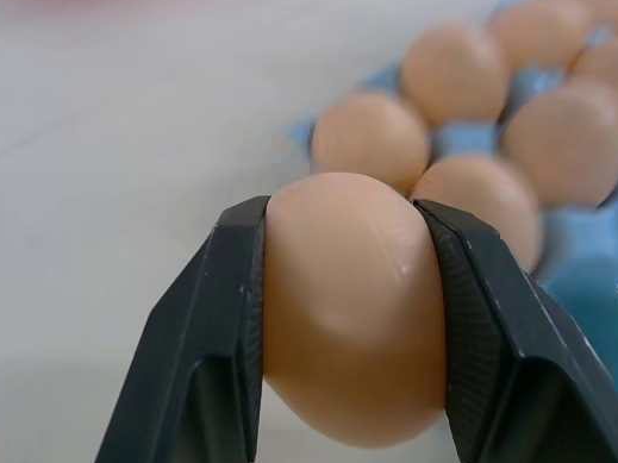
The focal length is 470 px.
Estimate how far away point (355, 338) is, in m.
0.07
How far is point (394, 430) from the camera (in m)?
0.08
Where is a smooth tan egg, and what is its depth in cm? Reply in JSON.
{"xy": [354, 307], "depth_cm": 7.5}
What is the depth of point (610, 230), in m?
0.14
